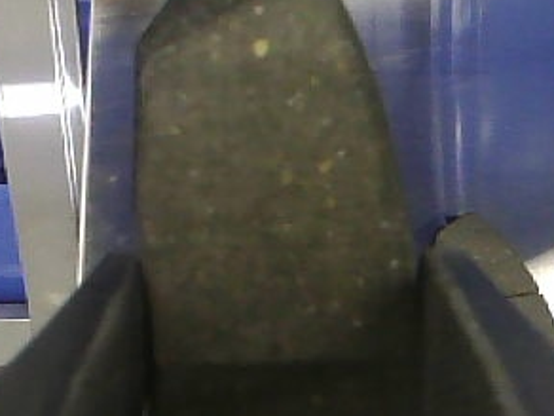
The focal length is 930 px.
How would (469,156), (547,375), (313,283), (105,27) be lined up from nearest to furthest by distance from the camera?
1. (547,375)
2. (313,283)
3. (469,156)
4. (105,27)

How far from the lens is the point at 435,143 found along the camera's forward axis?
472mm

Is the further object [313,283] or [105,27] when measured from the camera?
[105,27]

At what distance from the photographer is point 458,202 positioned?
44.2cm

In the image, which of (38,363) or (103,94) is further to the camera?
(103,94)

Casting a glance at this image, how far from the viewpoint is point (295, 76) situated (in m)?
0.11

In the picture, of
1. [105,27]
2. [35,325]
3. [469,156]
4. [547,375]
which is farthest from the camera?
[35,325]

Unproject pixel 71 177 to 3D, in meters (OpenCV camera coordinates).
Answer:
(-0.157, -0.023, 0.718)

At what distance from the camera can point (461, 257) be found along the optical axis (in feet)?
0.39

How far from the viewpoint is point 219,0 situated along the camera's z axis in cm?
10.9

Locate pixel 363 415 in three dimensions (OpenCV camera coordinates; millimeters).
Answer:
(10, 24, 115)

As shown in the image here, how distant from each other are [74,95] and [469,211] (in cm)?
34.3

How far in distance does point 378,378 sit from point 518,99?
41.3 centimetres

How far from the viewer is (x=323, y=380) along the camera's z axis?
0.11 m

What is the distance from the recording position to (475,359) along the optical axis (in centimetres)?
9.4

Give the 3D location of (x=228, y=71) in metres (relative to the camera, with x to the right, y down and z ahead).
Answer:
(-0.006, -0.016, 0.108)

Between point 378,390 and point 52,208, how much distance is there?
0.66 meters

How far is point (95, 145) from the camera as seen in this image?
462 mm

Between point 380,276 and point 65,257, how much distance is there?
27.20 inches

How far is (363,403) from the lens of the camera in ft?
0.38

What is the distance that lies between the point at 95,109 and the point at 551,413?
41.9cm
